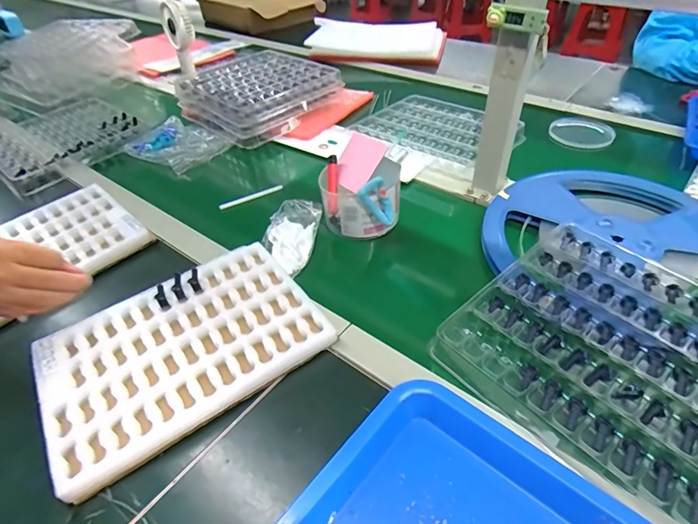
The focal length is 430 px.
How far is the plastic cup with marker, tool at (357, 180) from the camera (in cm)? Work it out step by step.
Opposite edges: (357, 132), (357, 238)
Actual span across the view ≈ 15.0 cm
Span in pixels = 238 - 132 = 106 px
Distance = focal length × actual span / span in pixels = 430 × 15.0 / 106 = 60.8 cm
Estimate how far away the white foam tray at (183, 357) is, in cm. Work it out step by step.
Opposite edges: (48, 465), (314, 301)
Actual span across the view ≈ 33.8 cm
Span in pixels = √((314 - 48)² + (465 - 301)²) = 312 px
Distance = focal length × actual span / span in pixels = 430 × 33.8 / 312 = 46.6 cm
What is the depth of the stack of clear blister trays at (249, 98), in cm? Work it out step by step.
Opposite edges: (191, 119), (337, 69)
Actual span across the view ≈ 32.3 cm
Span in pixels = √((337 - 191)² + (119 - 69)²) = 154 px
Distance = focal length × actual span / span in pixels = 430 × 32.3 / 154 = 90.2 cm
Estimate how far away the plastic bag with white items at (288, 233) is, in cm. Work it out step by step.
Opposite edges: (318, 203), (290, 276)
Actual span across the view ≈ 10.7 cm
Span in pixels = √((318 - 290)² + (276 - 203)²) = 78 px
Distance = focal length × actual span / span in pixels = 430 × 10.7 / 78 = 59.0 cm
